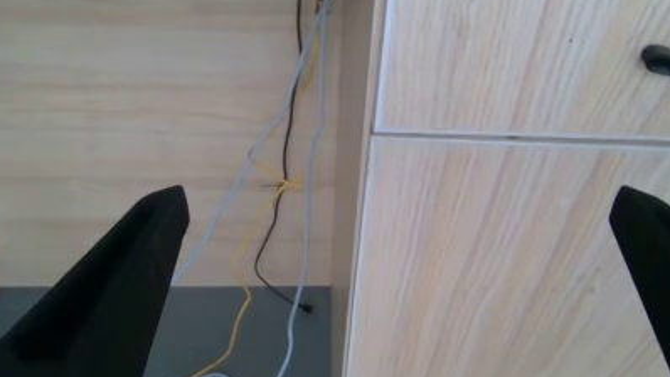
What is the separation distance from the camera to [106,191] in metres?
1.06

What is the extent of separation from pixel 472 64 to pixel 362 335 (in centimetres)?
29.5

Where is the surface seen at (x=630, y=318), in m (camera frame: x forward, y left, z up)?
(0.510, -0.272, -0.121)

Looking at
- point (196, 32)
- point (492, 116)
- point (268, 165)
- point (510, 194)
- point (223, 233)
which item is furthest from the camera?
point (223, 233)

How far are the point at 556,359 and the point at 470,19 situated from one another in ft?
1.27

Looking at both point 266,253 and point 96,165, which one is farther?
point 266,253

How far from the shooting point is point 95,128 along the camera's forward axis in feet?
3.19

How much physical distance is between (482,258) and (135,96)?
668mm

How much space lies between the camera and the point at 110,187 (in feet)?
3.47

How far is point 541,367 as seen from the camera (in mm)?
571

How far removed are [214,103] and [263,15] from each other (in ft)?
0.57

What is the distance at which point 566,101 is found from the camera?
35.8 centimetres

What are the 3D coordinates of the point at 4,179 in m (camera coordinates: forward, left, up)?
(1.055, 0.583, 0.013)

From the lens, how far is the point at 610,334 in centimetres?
52.6

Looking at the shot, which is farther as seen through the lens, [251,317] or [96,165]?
[251,317]

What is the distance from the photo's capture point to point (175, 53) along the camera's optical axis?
87.8cm

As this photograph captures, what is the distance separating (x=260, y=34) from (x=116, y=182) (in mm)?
404

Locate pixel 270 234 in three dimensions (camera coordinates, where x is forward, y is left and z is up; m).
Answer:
(1.126, 0.124, -0.095)

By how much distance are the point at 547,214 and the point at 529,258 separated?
0.05 meters

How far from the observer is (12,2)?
2.750ft

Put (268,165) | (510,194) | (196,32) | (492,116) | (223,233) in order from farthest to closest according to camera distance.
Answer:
(223,233) → (268,165) → (196,32) → (510,194) → (492,116)

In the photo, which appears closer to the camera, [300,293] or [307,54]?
[307,54]

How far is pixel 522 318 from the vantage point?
513 mm
